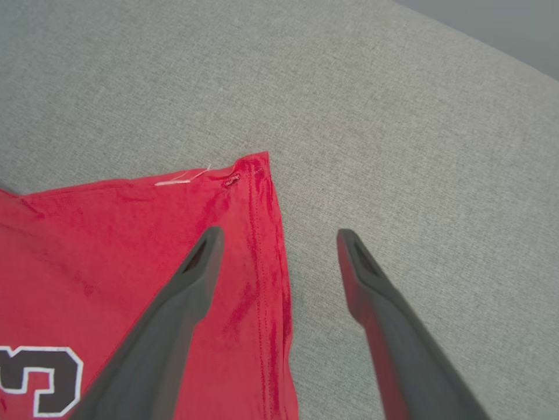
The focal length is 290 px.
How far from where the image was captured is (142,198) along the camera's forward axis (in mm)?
214

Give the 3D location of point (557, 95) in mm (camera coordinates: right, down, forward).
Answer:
(266, -109, 272)

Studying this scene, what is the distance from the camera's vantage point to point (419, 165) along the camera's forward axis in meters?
0.238

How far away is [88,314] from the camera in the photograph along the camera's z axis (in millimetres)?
195

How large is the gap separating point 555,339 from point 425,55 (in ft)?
0.855

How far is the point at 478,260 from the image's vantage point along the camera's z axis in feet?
0.745

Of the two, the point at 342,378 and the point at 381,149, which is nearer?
the point at 342,378

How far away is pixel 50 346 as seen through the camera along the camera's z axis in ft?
0.612

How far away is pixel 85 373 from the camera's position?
0.608 ft

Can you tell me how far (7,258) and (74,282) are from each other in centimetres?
5.2

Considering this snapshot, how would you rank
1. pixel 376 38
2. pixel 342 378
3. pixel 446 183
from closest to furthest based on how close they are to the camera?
pixel 342 378 → pixel 446 183 → pixel 376 38

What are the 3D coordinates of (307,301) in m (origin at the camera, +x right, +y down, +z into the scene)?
(0.020, 0.068, 0.213)

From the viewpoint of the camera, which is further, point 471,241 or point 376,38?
point 376,38

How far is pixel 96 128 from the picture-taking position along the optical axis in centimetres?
22.5

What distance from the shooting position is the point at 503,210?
9.34 inches

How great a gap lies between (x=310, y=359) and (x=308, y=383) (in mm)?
17

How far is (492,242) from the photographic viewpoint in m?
0.231

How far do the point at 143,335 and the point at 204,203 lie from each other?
6.25 inches

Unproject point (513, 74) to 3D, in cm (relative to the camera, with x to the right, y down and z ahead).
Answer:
(22.2, -12.8, 27.1)

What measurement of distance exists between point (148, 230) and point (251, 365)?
0.403 feet

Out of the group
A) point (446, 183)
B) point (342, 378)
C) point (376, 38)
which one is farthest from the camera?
point (376, 38)

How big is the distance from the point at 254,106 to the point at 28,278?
21.3cm
